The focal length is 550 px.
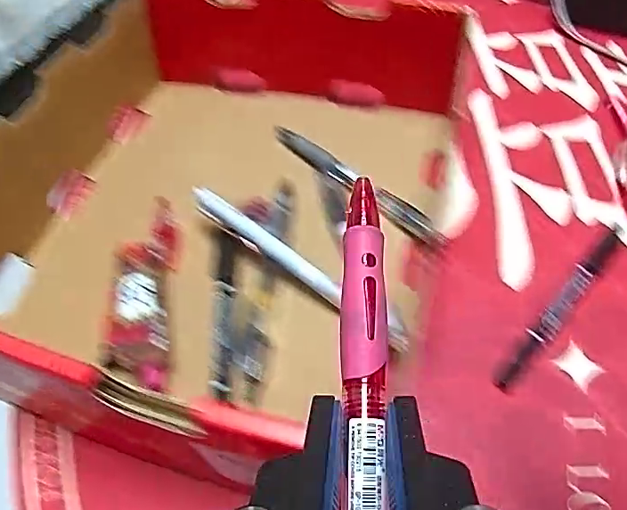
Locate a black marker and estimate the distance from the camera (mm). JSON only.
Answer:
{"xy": [557, 311], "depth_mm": 274}

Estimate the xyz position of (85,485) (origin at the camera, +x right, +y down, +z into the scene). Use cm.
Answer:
(-11.1, 10.8, 22.9)

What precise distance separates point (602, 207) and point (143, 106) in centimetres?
34.8

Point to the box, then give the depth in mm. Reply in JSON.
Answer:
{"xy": [36, 374], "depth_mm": 175}

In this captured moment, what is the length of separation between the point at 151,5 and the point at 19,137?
0.504 feet

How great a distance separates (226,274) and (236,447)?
0.456 feet

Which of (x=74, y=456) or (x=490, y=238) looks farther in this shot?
(x=490, y=238)

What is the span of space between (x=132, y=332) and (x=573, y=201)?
0.907ft

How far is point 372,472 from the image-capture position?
0.106 metres

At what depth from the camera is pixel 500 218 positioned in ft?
1.048

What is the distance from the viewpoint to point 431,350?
266 millimetres

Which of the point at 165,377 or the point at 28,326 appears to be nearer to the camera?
the point at 165,377

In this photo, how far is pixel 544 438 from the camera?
231 millimetres

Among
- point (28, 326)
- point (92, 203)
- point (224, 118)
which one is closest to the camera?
point (28, 326)

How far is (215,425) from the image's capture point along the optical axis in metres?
0.154

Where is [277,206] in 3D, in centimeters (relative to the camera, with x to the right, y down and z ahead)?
(-2.1, -2.9, 32.1)

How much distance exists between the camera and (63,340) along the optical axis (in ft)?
0.914

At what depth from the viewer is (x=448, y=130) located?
373mm

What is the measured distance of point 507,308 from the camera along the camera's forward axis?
10.98 inches
